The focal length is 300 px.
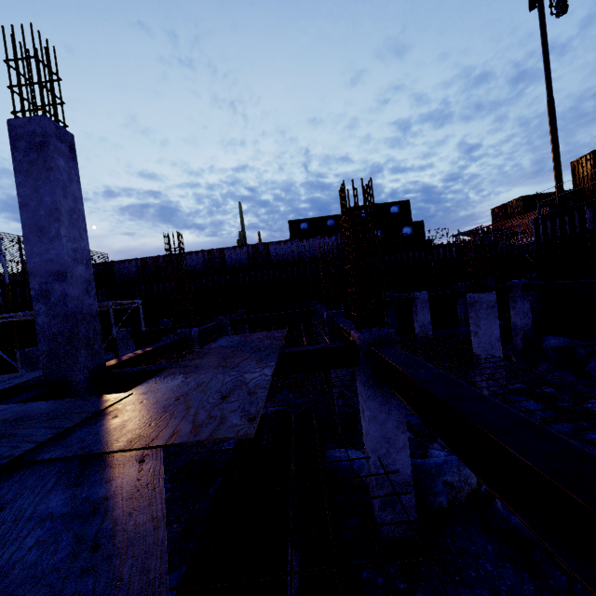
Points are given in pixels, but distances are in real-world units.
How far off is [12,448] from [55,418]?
1.83 ft

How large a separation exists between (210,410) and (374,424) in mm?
3146

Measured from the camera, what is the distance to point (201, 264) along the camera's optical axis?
87.6ft

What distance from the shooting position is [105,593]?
1009 mm

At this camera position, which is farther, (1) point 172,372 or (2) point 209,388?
(1) point 172,372

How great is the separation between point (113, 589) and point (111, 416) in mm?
1972

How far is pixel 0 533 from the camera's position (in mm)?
1370

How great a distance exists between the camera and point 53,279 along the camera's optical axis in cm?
466

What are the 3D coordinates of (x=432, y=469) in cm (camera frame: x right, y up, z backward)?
(248, -317, -550)

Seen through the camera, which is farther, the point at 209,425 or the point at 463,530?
the point at 463,530

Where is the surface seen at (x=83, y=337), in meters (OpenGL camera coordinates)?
(-3.48, -0.64, -4.84)

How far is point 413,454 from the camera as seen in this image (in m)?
7.20

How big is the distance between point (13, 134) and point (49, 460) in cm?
523

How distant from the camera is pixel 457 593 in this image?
4.23 meters

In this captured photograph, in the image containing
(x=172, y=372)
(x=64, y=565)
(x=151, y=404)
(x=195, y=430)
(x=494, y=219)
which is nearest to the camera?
(x=64, y=565)

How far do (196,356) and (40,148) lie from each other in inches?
159

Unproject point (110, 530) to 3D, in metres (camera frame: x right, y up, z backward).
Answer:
(-0.82, -1.02, -1.30)

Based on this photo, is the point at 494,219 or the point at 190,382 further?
the point at 494,219

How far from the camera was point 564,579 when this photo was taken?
14.9ft

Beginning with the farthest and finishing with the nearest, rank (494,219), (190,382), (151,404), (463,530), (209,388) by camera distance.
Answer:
(494,219) > (463,530) > (190,382) > (209,388) > (151,404)

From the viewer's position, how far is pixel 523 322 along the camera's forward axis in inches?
584

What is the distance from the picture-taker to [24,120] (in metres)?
4.61

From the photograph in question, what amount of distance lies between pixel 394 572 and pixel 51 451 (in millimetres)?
4818
